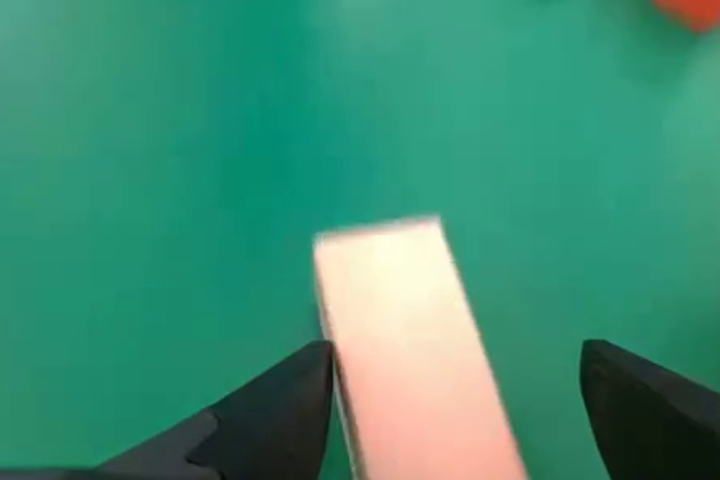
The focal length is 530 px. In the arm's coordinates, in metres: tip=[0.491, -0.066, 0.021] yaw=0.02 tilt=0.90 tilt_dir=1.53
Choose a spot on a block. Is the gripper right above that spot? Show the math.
Block: pixel (418, 366)
Where the gripper would land: (453, 361)
Error right in the image ≈ -0.009 m
Error up in the image ≈ -0.006 m
Image right, in the arm's axes = (cos(yaw), sin(yaw)) = (cos(0.02), sin(0.02)) = (1.000, 0.020)
Image up, in the arm's axes = (-sin(yaw), cos(yaw)) = (-0.020, 1.000)
Move = error right × image right + error up × image up = -0.009 × (1.000, 0.020) + (-0.006) × (-0.020, 1.000) = (-0.009, -0.006) m
Goal = tip + move = (0.491, -0.066) + (-0.009, -0.006) = (0.482, -0.072) m
Length of the move = √((-0.009)² + (-0.006)²) = 0.011 m
Lined up (within 0.02 m)? 0.011 < 0.02, so yes
